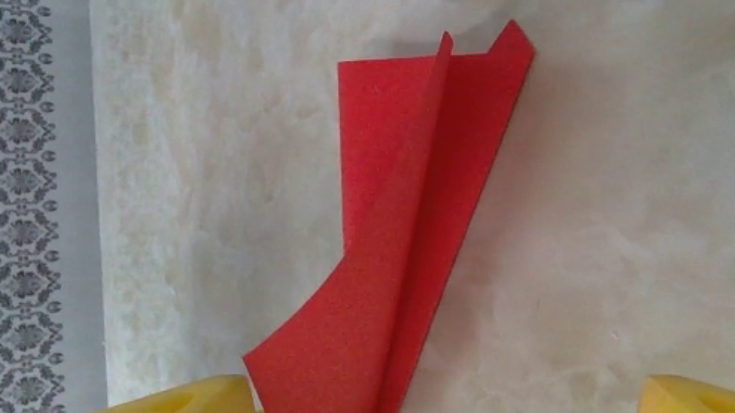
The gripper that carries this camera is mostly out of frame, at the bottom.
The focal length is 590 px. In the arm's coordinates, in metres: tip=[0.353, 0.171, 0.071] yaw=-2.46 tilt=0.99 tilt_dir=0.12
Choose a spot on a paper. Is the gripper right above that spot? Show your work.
Paper: pixel (355, 345)
Where the gripper would land: (658, 342)
Error right in the picture ≈ -0.091 m
Error up in the picture ≈ -0.015 m
Picture right, in the arm's axes = (cos(yaw), sin(yaw)) = (cos(-2.46), sin(-2.46)) = (-0.777, -0.630)
Picture up, in the arm's axes = (-sin(yaw), cos(yaw)) = (0.630, -0.777)
Move = error right * picture right + error up * picture up = -0.091 * (-0.777, -0.630) + (-0.015) * (0.630, -0.777) = (0.061, 0.069) m
New position = tip + move = (0.353, 0.171) + (0.061, 0.069) = (0.414, 0.240) m
Length of the move = sqrt(0.061^2 + 0.069^2) = 0.092 m
Lined up (within 0.02 m)? 0.092 >= 0.02, so no
